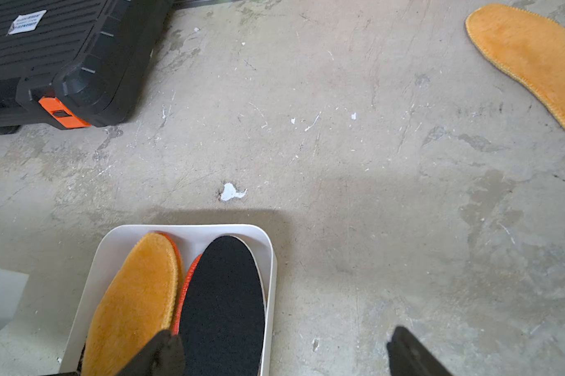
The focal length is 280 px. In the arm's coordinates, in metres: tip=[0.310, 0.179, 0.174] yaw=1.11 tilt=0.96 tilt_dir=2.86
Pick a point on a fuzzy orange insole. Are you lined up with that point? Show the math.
Fuzzy orange insole: at (524, 43)
Going straight down, the gripper lands at: (328, 342)
Error right in the picture: about 0.226 m
Error up in the picture: about 0.265 m
Picture right, in the arm's axes = (cos(yaw), sin(yaw)) = (cos(1.11), sin(1.11)) = (0.445, 0.896)
Picture up, in the arm's axes = (-sin(yaw), cos(yaw)) = (-0.896, 0.445)
Move = error right * picture right + error up * picture up = 0.226 * (0.445, 0.896) + 0.265 * (-0.896, 0.445) = (-0.137, 0.320) m
Goal = tip + move = (0.310, 0.179) + (-0.137, 0.320) = (0.173, 0.499) m
Distance to move = sqrt((-0.137)^2 + 0.320^2) = 0.348 m
Lined up (within 0.02 m)? 0.348 >= 0.02, so no
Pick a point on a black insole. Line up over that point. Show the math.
Black insole: at (222, 316)
Going straight down, the gripper lands at: (328, 342)
Error right in the picture: about -0.086 m
Error up in the picture: about 0.018 m
Picture right, in the arm's axes = (cos(yaw), sin(yaw)) = (cos(1.11), sin(1.11)) = (0.445, 0.896)
Picture up, in the arm's axes = (-sin(yaw), cos(yaw)) = (-0.896, 0.445)
Move = error right * picture right + error up * picture up = -0.086 * (0.445, 0.896) + 0.018 * (-0.896, 0.445) = (-0.054, -0.069) m
Goal = tip + move = (0.310, 0.179) + (-0.054, -0.069) = (0.256, 0.110) m
Distance to move = sqrt((-0.054)^2 + (-0.069)^2) = 0.088 m
Lined up before moving (within 0.02 m)? 0.088 >= 0.02, so no
